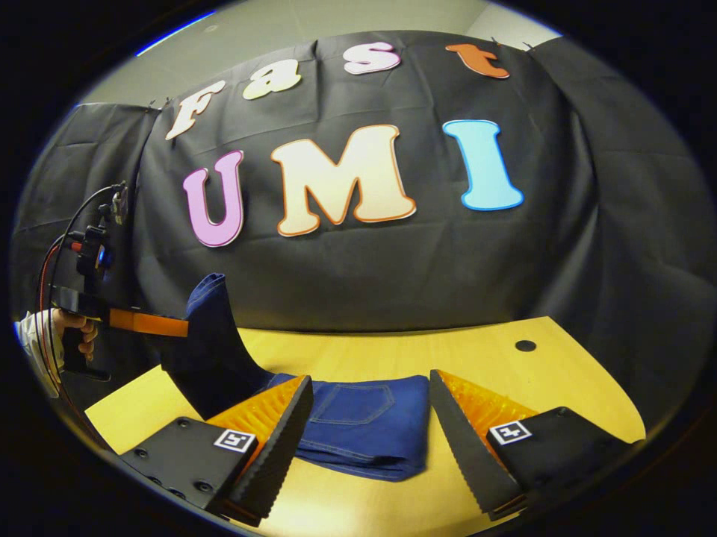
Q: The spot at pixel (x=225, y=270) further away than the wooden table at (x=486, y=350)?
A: yes
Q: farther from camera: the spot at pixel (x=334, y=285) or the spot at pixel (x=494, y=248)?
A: spot at pixel (x=334, y=285)
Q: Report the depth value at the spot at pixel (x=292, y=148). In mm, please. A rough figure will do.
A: 586
